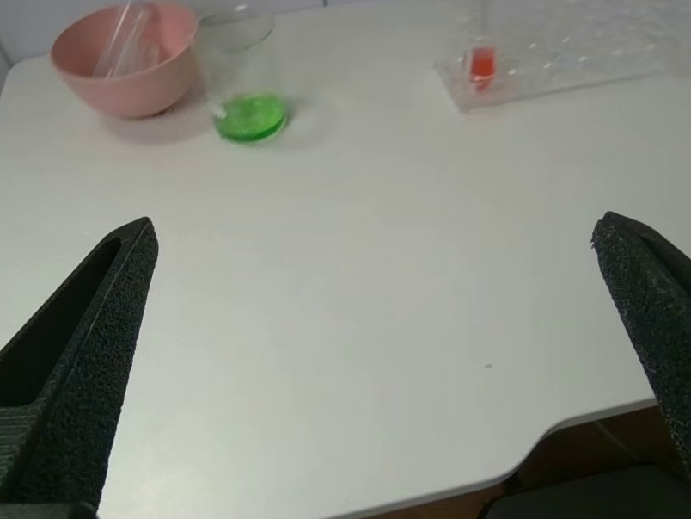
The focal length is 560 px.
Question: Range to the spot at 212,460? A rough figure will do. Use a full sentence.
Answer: In this image, the depth of the spot at 212,460 is roughly 36 cm.

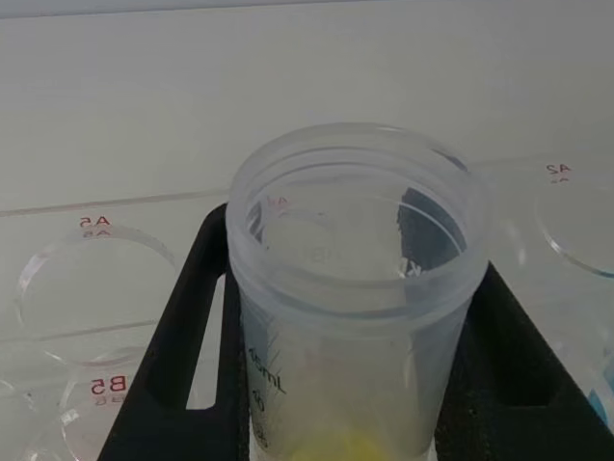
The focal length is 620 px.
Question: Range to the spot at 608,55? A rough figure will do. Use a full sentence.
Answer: In this image, the depth of the spot at 608,55 is roughly 35 cm.

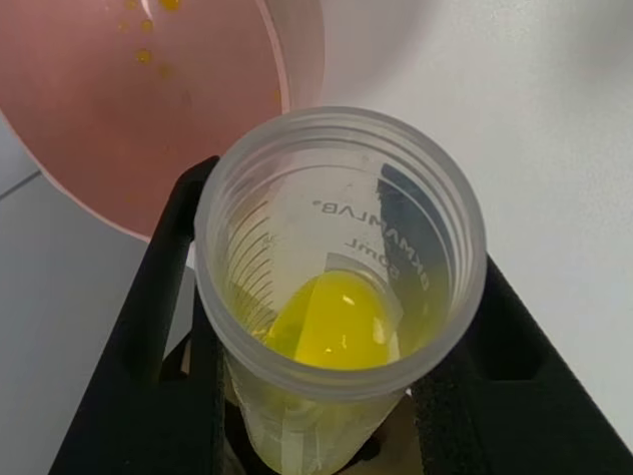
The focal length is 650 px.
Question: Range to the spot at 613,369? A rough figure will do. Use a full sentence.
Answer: In this image, the depth of the spot at 613,369 is roughly 29 cm.

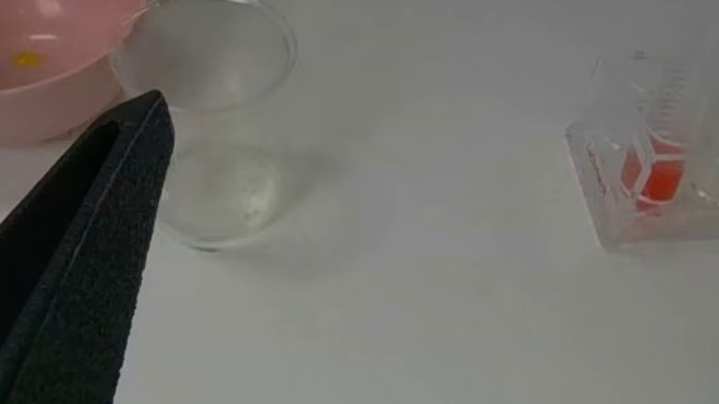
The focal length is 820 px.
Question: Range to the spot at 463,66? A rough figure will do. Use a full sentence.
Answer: In this image, the depth of the spot at 463,66 is roughly 54 cm.

